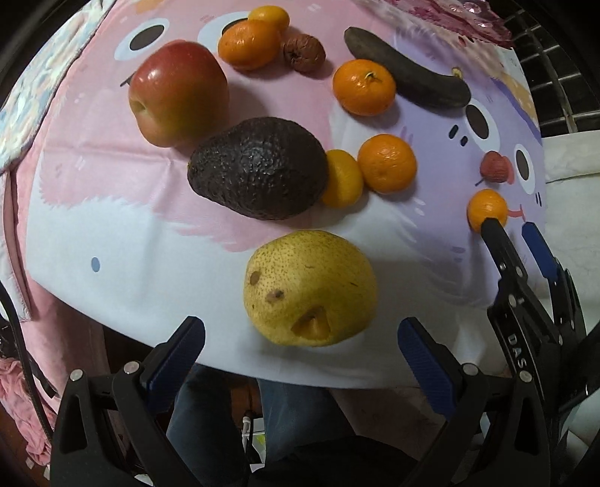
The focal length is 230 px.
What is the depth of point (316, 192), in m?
0.11
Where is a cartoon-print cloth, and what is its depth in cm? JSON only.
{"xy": [122, 239], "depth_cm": 14.0}
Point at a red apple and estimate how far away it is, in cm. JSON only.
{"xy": [178, 90], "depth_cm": 8.3}
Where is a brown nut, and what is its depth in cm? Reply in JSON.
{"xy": [300, 60], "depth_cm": 12.1}
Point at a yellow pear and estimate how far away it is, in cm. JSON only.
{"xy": [309, 284], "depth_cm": 9.9}
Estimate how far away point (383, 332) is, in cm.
17.0
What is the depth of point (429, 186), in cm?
15.9
